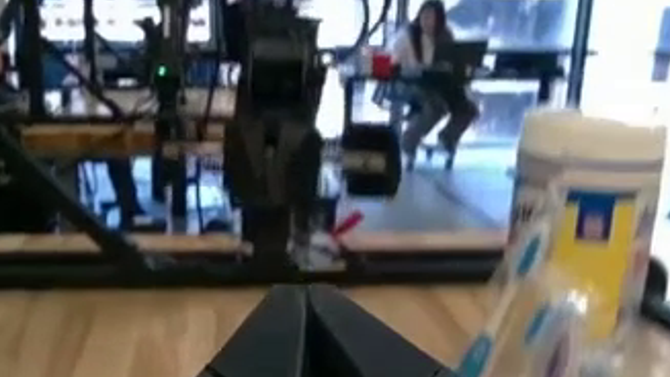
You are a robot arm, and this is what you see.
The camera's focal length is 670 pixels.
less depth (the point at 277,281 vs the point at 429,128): point at 277,281
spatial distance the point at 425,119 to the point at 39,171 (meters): 3.67
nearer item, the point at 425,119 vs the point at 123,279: point at 123,279
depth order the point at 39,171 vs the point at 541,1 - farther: point at 541,1
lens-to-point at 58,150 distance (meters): 1.60
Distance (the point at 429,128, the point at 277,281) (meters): 3.58
